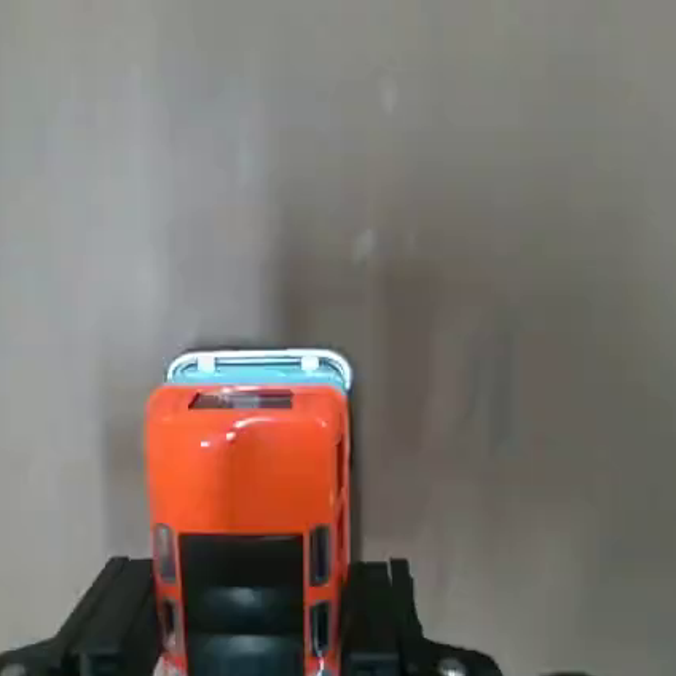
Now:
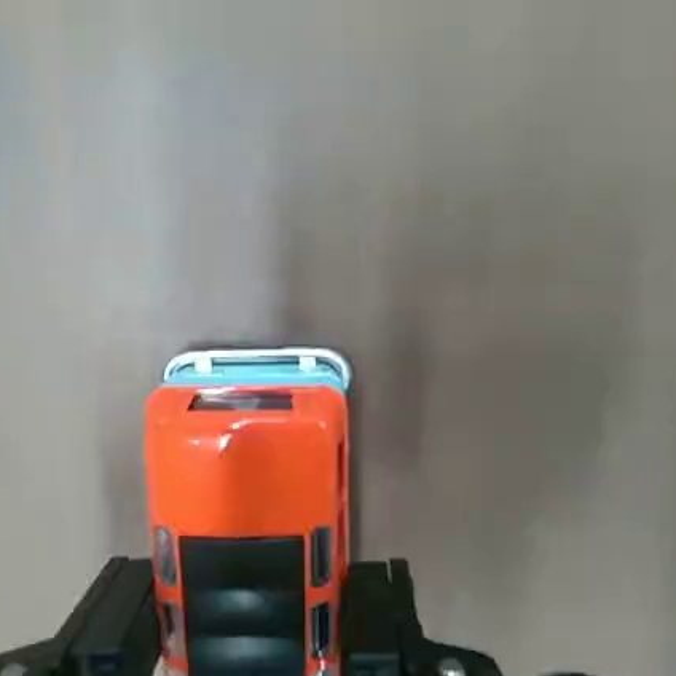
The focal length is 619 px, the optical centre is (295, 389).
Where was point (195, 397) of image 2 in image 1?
moved
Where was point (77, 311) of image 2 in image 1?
out of view
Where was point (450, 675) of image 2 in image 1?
on the gripper
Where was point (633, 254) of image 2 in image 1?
out of view
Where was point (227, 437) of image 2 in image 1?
moved
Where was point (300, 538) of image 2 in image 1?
moved
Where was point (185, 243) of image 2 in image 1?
out of view
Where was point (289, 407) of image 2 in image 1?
moved
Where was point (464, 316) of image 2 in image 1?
out of view
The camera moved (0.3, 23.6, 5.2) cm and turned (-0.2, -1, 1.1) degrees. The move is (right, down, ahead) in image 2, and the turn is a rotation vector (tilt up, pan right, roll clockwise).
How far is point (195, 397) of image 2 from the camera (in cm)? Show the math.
Match in image 1: it moved, so can't triangulate
Estimated depth ≈ 13.3 cm
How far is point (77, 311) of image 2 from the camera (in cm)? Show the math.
Match in image 1: out of view, so can't triangulate
Estimated depth ≈ 17.6 cm
